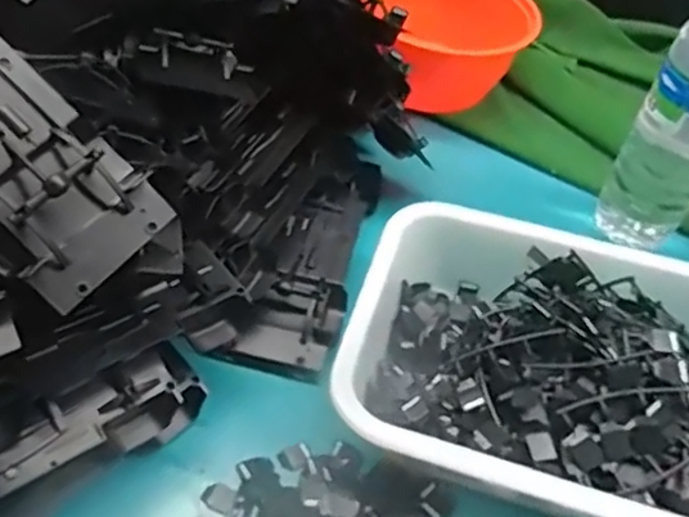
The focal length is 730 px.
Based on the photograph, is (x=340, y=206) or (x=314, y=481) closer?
(x=314, y=481)

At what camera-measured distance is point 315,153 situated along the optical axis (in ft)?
1.752

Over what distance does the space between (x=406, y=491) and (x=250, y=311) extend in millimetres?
145

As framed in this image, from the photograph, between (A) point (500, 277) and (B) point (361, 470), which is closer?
(B) point (361, 470)

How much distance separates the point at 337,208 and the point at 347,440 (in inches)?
7.07

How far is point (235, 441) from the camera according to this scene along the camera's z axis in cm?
42.3

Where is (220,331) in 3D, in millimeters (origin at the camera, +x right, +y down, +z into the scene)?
(-72, 41, 422)

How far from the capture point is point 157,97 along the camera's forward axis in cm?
43.0

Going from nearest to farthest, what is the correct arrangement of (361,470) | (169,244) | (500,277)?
(169,244) → (361,470) → (500,277)

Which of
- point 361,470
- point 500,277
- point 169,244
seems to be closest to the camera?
point 169,244

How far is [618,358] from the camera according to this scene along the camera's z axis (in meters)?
0.397

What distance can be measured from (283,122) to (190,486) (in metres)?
0.261

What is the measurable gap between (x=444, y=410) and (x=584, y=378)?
0.252 ft

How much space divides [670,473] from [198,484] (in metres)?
0.245

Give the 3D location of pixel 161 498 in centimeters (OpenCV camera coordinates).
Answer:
(-9.8, 12.8, 39.7)

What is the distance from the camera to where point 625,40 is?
70.6 centimetres

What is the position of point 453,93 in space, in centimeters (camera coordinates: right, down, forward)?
(9.4, -14.4, 62.6)

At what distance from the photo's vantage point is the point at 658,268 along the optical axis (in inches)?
18.49

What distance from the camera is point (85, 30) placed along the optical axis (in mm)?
442

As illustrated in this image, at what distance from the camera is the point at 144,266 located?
351 mm

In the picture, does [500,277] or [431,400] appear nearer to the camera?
[431,400]

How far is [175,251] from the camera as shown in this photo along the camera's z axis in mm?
371

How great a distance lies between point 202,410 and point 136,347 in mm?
69
